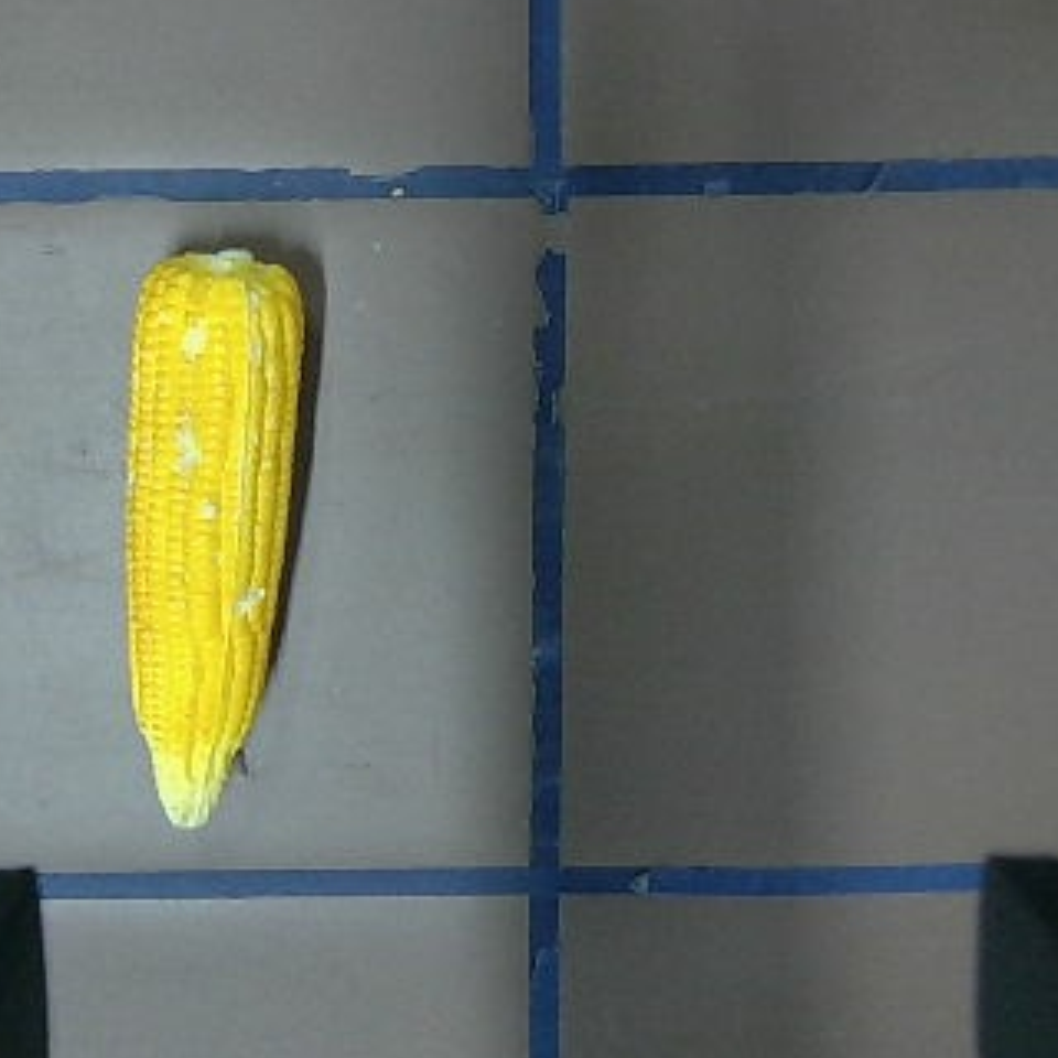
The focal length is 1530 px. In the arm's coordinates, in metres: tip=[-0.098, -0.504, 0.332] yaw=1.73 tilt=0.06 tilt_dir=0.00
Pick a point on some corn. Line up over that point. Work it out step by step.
Corn: pixel (219, 319)
Going straight down, the gripper lands at: (428, 354)
Error right in the picture ≈ -0.063 m
Error up in the picture ≈ 0.018 m
Picture right, in the arm's axes = (cos(yaw), sin(yaw)) = (cos(1.73), sin(1.73)) = (-0.159, 0.987)
Picture up, in the arm's axes = (-sin(yaw), cos(yaw)) = (-0.987, -0.159)
Move = error right × picture right + error up × picture up = -0.063 × (-0.159, 0.987) + 0.018 × (-0.987, -0.159) = (-0.008, -0.065) m
Target = tip + move = (-0.098, -0.504) + (-0.008, -0.065) = (-0.106, -0.569) m
Distance to move = √((-0.008)² + (-0.065)²) = 0.065 m
Lined up to begin with (within 0.02 m)? 0.065 ≥ 0.02, so no
